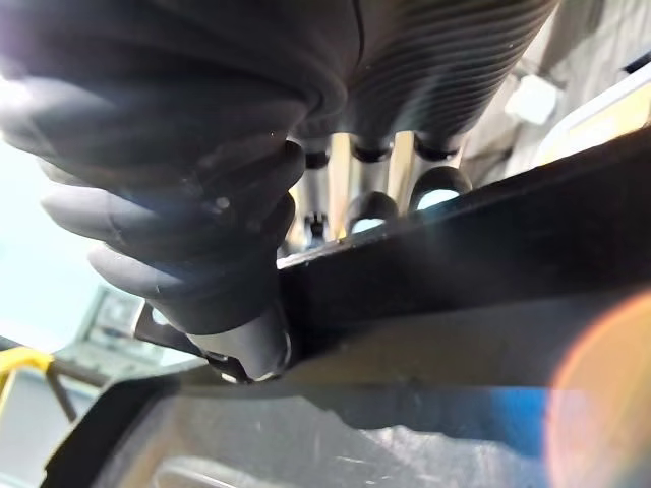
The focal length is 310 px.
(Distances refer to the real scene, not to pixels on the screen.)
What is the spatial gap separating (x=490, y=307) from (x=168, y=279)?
0.098 m

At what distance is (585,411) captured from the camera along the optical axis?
0.091m

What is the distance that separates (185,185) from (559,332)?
0.352ft

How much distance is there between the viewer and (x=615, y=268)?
0.091 meters

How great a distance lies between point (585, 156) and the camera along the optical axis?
0.249 ft

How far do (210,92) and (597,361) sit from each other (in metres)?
0.126

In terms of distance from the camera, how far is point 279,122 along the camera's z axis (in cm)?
6.2

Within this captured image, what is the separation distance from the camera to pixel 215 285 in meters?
0.080

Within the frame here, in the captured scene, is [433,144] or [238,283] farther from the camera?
[433,144]

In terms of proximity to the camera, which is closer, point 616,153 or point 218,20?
point 218,20

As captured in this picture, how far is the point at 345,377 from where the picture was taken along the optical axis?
0.387ft

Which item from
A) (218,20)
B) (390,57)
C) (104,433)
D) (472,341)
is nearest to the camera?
(218,20)

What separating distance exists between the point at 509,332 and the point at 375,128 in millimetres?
79

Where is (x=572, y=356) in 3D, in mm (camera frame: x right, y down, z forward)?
(73, 29, 88)

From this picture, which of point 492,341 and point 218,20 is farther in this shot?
point 492,341

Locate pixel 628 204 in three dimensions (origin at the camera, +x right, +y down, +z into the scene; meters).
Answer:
(0.084, -0.014, 0.082)

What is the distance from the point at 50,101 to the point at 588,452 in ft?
0.492

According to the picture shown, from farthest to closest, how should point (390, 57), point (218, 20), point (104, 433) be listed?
point (104, 433), point (390, 57), point (218, 20)

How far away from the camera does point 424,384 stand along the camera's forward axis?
4.15 inches

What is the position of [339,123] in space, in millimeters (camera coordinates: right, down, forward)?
(7, -45, 104)

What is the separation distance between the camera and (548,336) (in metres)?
0.091

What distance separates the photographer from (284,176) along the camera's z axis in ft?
0.233

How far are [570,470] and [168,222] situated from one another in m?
0.130
